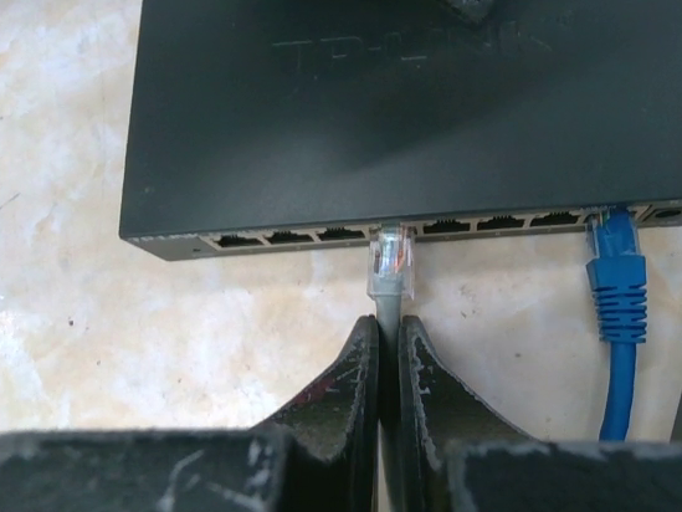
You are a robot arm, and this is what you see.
- Can you tell me whether point x=309, y=378 or point x=26, y=133 is closer to the camera? Reply in plain English.
- Point x=309, y=378, by the look of it.
- Give me the difference in range between point x=178, y=90 and point x=39, y=496, the first being farther. Reply in plain English.
- Just about 4.8 in.
- In this photo, does point x=78, y=416 lie less than 3 in from the point the shot was taken from?
- Nope.
- Can you measure point x=309, y=378 to point x=178, y=90? Reply in plain English.
- Best guess: 3.5 in.
- Please compare point x=660, y=31 and point x=430, y=384 and say which is nearer to the camera. Reply in plain English.
- It's point x=430, y=384.
- Calculate the distance from point x=78, y=416 to point x=39, y=496. Reply in plain English.
- Best guess: 5.8 in.
- how far is point x=430, y=384 from point x=660, y=31 in real life
Reply in plain English.
- Somewhere around 4.5 in.
